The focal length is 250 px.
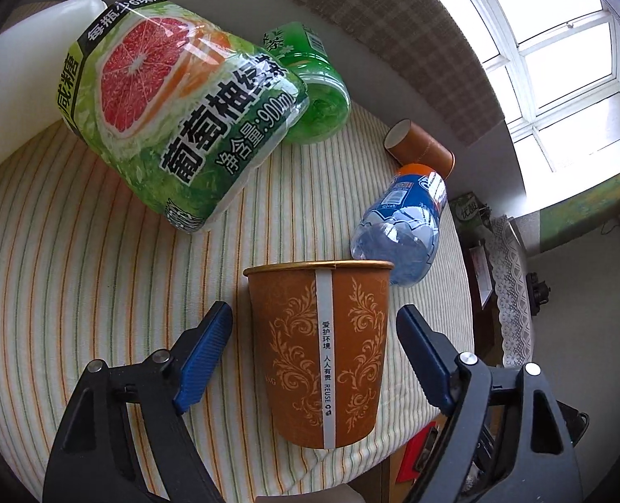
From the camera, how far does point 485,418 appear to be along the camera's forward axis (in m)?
0.042

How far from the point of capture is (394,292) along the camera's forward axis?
8.60 inches

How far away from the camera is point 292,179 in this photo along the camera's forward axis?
0.579ft

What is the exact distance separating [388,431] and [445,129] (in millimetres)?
485

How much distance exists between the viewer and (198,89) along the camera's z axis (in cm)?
5.5

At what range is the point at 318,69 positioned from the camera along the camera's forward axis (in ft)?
0.435

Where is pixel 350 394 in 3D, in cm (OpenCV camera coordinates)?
(1.6, 5.7, 8.7)

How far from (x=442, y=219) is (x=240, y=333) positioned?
1.180ft

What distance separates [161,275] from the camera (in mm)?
104

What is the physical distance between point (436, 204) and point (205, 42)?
0.652 ft

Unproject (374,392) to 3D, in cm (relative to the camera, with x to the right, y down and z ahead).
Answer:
(2.8, 6.2, 9.5)

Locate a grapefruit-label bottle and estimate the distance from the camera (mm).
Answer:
(181, 117), 56 mm

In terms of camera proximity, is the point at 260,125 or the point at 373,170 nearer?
the point at 260,125

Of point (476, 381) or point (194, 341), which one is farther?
point (194, 341)

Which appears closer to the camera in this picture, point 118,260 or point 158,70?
point 158,70

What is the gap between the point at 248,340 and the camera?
0.409 ft

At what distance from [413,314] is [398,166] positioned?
0.857ft

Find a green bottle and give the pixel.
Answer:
[311, 84]

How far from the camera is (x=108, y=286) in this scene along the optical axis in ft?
0.281
